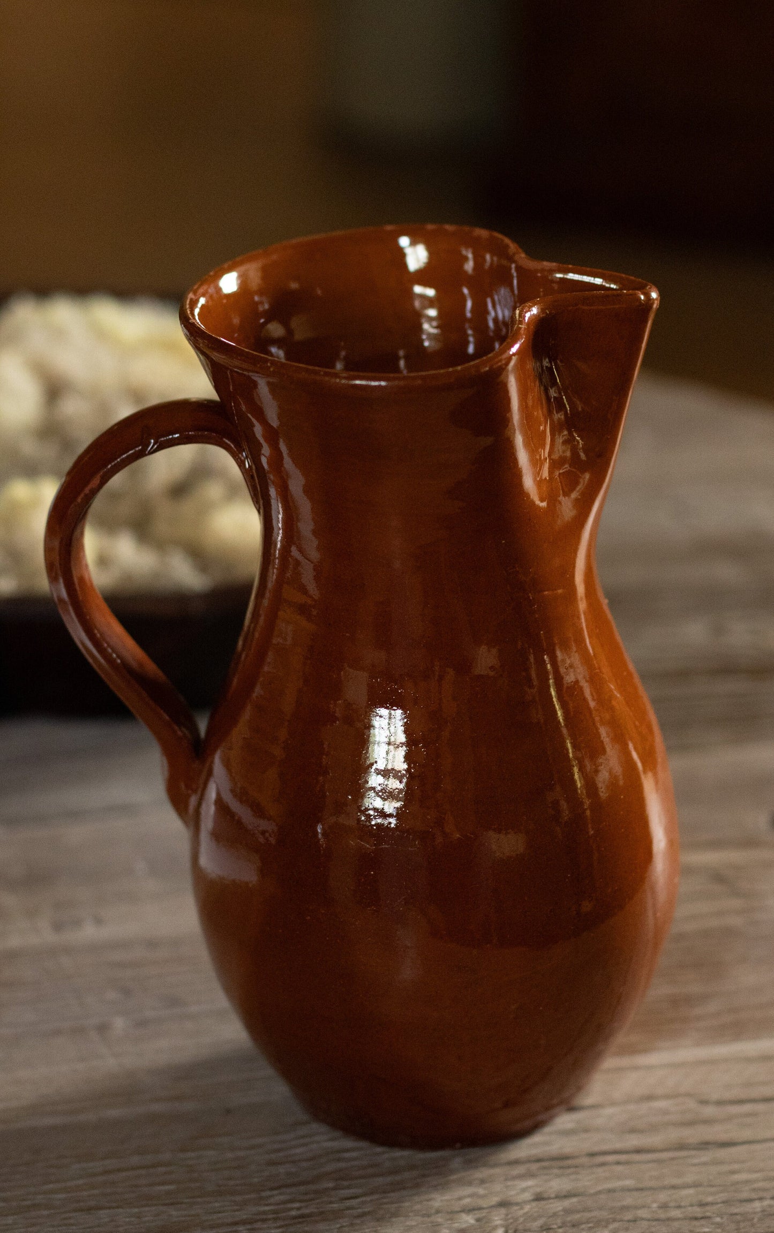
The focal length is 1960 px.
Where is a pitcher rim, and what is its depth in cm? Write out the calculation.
Position in the image: (443, 375)
Endpoints: (187, 334), (653, 286)
Size in the image = √((653 - 187)² + (334 - 286)²) = 468 px
Actual size ≈ 11.5 cm
Distance from the camera = focal length × actual size / size in the image = 1960 × 11.5 / 468 = 48.2 cm
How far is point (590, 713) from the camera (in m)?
0.510
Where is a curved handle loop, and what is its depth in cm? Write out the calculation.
Position in the image: (90, 602)
Endpoints: (127, 417), (186, 820)
Size in the image = √((186 - 127)² + (820 - 417)²) = 407 px
Actual size ≈ 11.2 cm
Distance from the camera = focal length × actual size / size in the image = 1960 × 11.2 / 407 = 53.9 cm
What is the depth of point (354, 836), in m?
0.497
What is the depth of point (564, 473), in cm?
50.3
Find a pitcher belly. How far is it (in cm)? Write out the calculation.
Position in the image: (427, 980)
Endpoints: (212, 950), (633, 1006)
Size in the image = √((633 - 212)² + (1006 - 950)²) = 425 px
Actual size ≈ 11.1 cm
Distance from the camera = focal length × actual size / size in the image = 1960 × 11.1 / 425 = 51.2 cm
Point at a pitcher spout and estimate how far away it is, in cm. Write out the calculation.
Position in the image: (577, 380)
Endpoints: (562, 520), (590, 271)
Size in the image = √((590 - 562)² + (520 - 271)²) = 251 px
Actual size ≈ 6.3 cm
Distance from the camera = focal length × actual size / size in the image = 1960 × 6.3 / 251 = 49.2 cm
